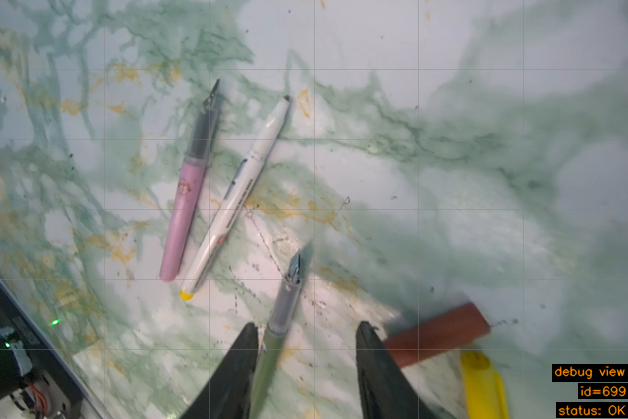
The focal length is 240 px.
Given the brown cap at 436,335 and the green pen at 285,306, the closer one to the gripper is the green pen.
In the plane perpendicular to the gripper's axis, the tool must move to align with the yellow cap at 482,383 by 68mm right and 12mm down.
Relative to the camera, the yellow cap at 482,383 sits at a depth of 91mm.
